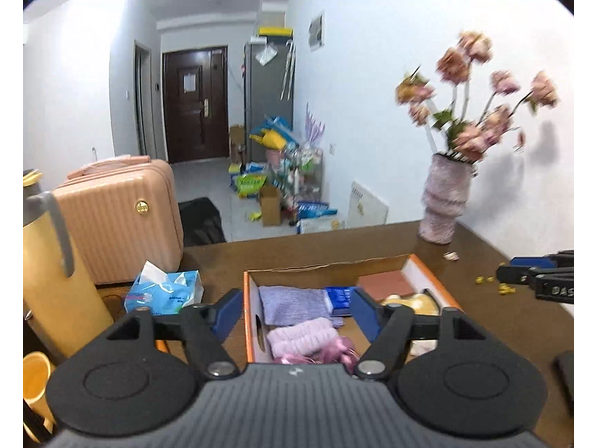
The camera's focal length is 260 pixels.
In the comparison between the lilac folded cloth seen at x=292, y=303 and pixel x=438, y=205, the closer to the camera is the lilac folded cloth seen at x=292, y=303.
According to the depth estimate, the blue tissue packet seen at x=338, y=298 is 42.5 cm from the camera.
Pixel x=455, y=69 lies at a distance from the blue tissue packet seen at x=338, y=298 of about 48.0 cm.
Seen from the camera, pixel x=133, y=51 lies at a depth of 209.1 cm.
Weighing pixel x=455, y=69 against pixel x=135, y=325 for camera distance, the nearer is pixel x=135, y=325.
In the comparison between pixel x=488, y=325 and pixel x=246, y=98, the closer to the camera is pixel x=488, y=325.
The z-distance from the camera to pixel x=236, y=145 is 395.2 cm.
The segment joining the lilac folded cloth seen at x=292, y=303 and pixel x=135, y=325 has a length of 34.9 cm.
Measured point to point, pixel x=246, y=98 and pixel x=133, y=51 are 168.8 cm apart.
